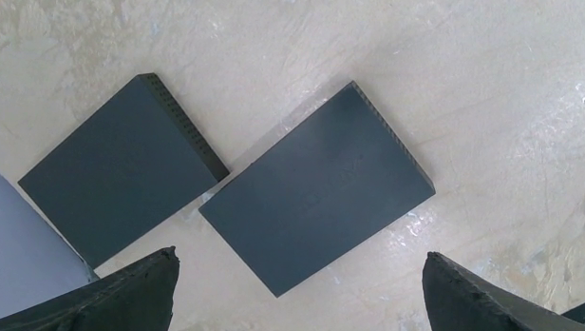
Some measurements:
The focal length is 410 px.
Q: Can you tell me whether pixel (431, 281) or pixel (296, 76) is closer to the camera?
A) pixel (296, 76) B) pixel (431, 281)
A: B
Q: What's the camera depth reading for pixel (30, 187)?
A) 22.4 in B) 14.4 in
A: B
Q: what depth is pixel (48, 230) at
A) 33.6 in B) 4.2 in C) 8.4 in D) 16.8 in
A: D
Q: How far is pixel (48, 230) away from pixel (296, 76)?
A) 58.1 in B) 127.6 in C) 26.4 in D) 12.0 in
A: D
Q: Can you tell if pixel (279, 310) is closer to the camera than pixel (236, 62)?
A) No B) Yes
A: A
